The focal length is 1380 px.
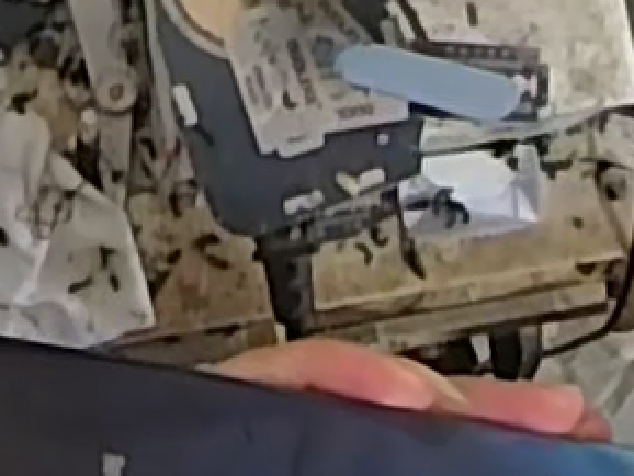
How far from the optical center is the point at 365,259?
46.4 centimetres

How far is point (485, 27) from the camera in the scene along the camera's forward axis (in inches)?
15.52

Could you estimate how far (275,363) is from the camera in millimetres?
260

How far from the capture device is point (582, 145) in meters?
0.474

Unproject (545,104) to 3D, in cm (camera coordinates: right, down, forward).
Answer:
(6.5, -3.8, 39.4)

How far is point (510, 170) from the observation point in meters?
0.460

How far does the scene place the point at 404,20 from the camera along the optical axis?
39.0 centimetres

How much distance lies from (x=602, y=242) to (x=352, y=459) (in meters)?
0.243

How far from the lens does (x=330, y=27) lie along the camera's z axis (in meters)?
0.386

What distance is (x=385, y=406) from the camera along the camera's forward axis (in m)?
0.260

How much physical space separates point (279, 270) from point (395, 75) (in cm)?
6.9

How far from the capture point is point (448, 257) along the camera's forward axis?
46.6 centimetres

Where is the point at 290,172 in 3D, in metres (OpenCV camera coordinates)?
(-0.007, -0.018, 0.381)

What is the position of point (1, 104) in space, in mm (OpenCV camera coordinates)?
(-102, -43, 443)
